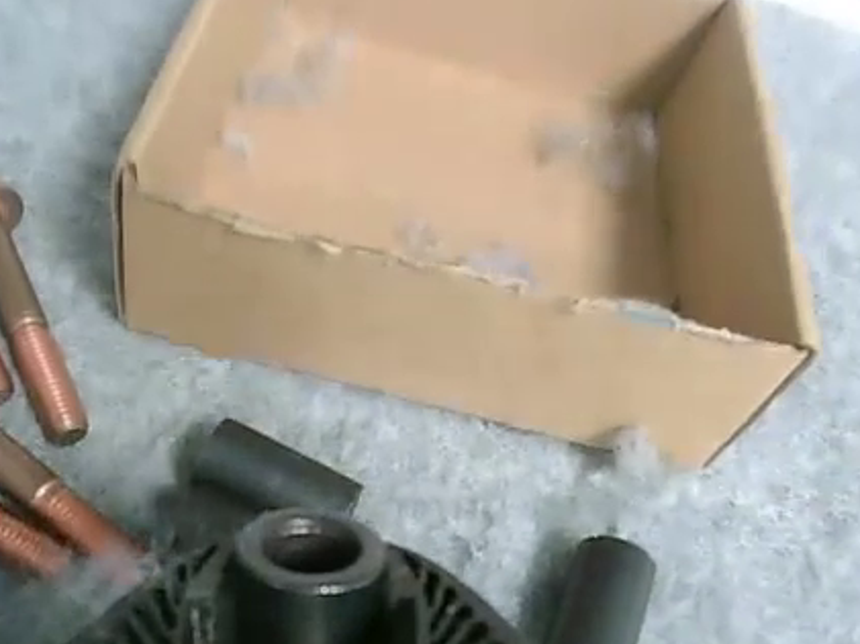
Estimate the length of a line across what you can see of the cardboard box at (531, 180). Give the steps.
True size ≈ 14.9 cm
Opposite edges: (154, 89), (793, 244)
Size in the image = √((793 - 154)² + (244 - 89)²) = 658 px
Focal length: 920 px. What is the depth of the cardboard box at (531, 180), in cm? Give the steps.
Distance from the camera = focal length · true size / size in the image = 920 · 14.9 / 658 = 20.8 cm
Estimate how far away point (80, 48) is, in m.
0.287
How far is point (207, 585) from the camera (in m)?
0.111
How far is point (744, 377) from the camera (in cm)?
19.9
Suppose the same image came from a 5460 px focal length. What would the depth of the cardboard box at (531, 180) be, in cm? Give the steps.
Distance from the camera = focal length · true size / size in the image = 5460 · 14.9 / 658 = 123.6 cm
